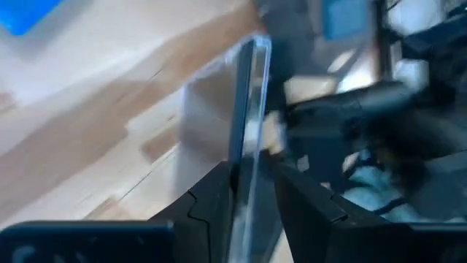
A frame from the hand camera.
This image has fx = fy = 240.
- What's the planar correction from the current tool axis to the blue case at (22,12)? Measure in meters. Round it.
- 0.14 meters left, 0.08 meters up
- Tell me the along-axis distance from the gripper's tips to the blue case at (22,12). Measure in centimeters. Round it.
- 6 centimeters
